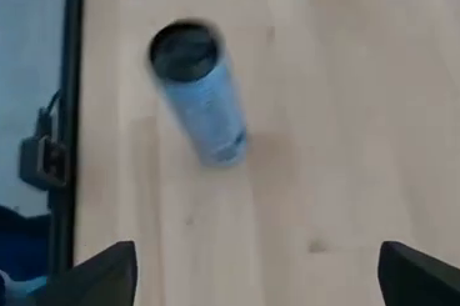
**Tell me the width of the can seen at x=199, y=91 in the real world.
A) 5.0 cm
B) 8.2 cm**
A

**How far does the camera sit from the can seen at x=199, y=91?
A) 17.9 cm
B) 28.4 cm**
B

